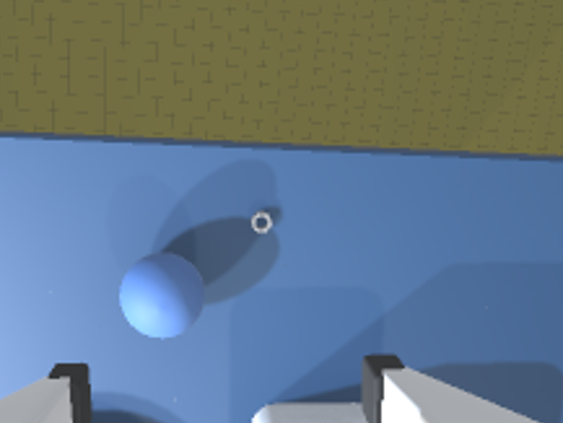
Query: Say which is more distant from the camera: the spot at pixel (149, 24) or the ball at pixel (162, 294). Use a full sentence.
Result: Measured from the camera, the farther of the spot at pixel (149, 24) and the ball at pixel (162, 294) is the spot at pixel (149, 24).
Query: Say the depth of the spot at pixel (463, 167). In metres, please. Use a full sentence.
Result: The picture puts the spot at pixel (463, 167) at a depth of 0.45 m.
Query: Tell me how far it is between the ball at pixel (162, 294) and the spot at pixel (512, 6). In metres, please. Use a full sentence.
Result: The straight-line distance between the ball at pixel (162, 294) and the spot at pixel (512, 6) is 1.17 m.
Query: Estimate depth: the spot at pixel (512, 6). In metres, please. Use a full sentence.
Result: The z-distance from the camera to the spot at pixel (512, 6) is 1.33 m.
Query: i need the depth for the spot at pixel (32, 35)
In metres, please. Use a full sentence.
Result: From the viewpoint of this photo, the spot at pixel (32, 35) is 1.22 m away.
